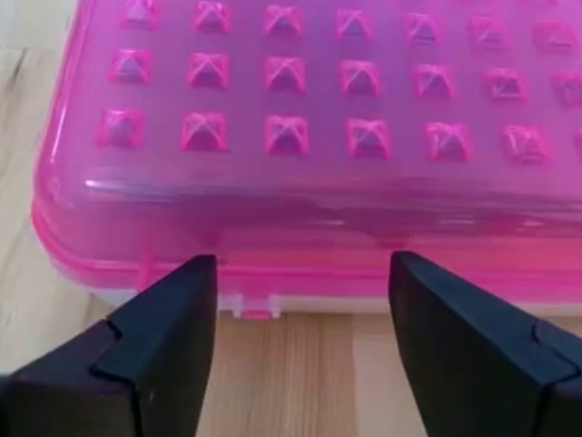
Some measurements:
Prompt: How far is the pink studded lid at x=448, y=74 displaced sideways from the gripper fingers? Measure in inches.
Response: right: 1.3 inches

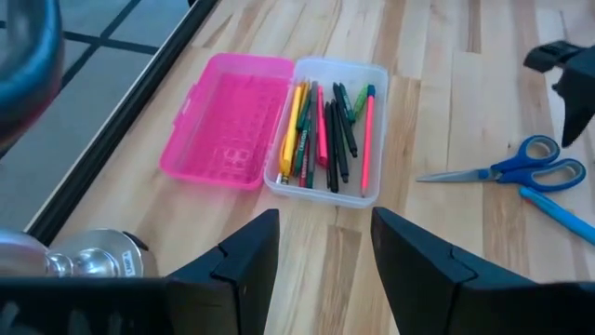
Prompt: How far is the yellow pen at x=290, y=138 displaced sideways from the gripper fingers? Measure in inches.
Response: left: 0.9 inches

